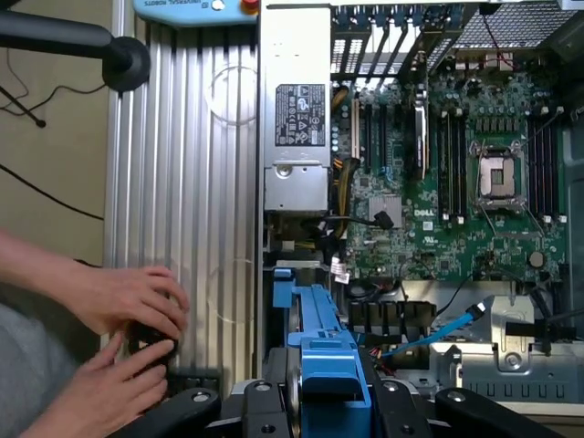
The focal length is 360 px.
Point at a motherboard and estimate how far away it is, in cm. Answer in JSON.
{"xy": [471, 198], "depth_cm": 49.6}
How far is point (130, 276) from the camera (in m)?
0.48
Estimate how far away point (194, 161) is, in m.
0.54
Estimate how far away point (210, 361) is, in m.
0.53
